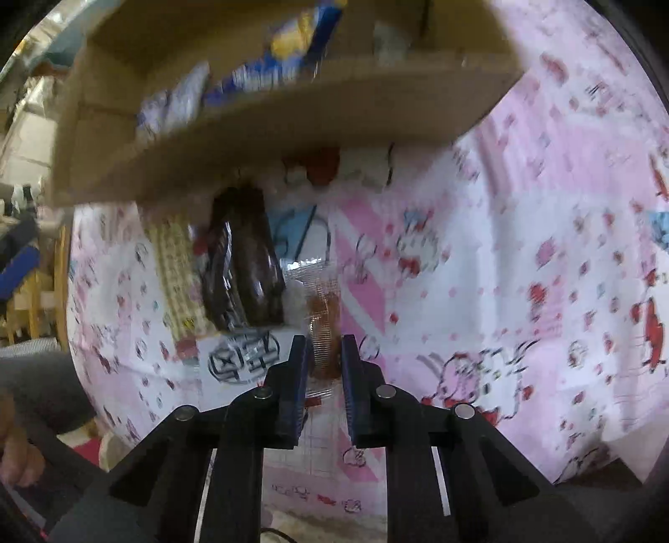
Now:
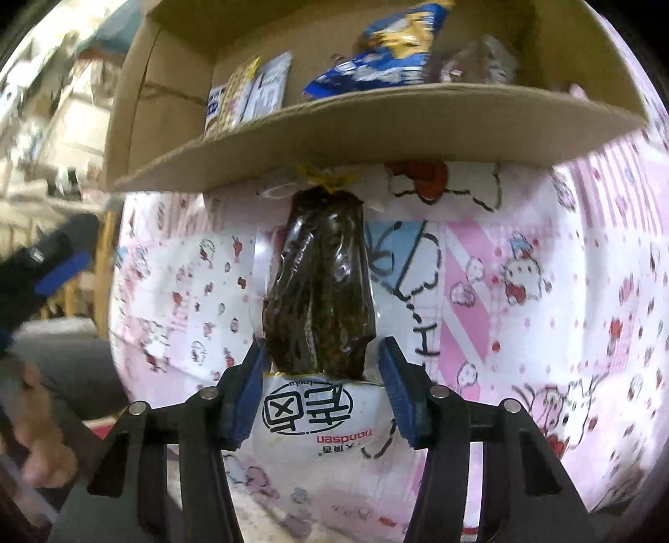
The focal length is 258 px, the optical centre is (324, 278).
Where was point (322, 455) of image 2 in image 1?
hidden
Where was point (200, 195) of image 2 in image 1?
[133, 204]
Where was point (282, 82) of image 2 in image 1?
[198, 92]
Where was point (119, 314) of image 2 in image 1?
[75, 323]
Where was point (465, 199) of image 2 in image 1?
[355, 181]
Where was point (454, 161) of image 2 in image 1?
[346, 148]
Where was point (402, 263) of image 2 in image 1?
[295, 247]
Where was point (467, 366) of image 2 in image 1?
[368, 340]
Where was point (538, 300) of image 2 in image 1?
[434, 270]
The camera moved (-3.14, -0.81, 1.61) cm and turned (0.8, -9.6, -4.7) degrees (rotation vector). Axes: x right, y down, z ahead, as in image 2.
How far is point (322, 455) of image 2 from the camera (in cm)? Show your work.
In image 1: hidden, so can't triangulate
Depth ~ 13.3 cm
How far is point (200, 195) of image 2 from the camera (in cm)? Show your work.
In image 1: (133, 204)
Lens distortion: too large to triangulate
Depth ~ 20.6 cm
